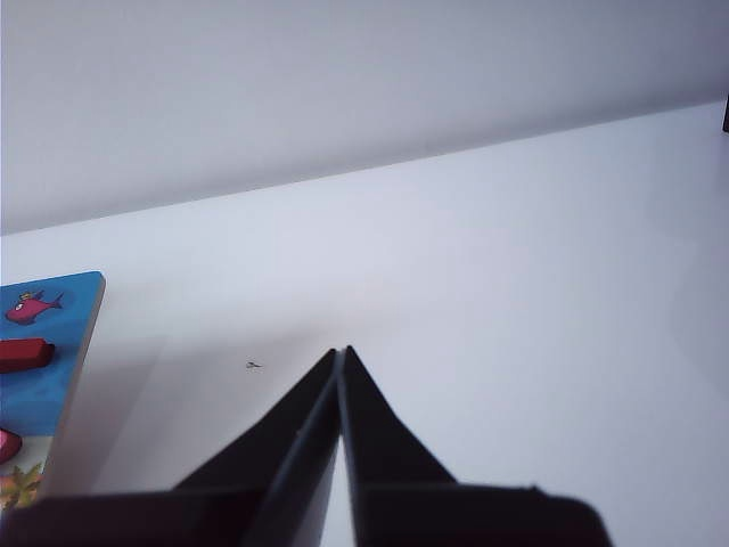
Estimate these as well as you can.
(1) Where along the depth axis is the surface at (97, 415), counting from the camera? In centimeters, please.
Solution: 30.0
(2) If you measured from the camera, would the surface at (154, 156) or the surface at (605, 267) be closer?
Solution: surface at (605, 267)
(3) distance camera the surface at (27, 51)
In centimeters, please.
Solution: 49.9
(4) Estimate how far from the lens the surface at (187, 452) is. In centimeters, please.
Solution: 26.4
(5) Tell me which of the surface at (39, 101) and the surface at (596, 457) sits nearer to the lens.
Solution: surface at (596, 457)
